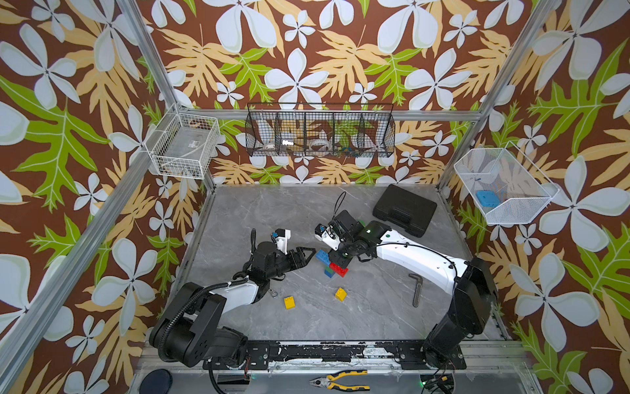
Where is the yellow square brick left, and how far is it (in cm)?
(289, 301), 84.6 cm
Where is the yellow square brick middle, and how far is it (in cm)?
(341, 294), 86.8 cm
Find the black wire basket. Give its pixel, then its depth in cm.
(367, 130), 99.0 cm
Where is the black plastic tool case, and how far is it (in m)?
(397, 203), 1.104 m
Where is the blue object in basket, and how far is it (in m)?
(488, 199), 0.825 m
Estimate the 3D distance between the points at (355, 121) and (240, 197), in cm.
64.8
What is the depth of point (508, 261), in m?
0.829
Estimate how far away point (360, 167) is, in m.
1.196
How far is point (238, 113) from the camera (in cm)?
93.5
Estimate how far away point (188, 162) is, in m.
0.774
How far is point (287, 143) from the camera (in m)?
0.999
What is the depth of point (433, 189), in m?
1.240
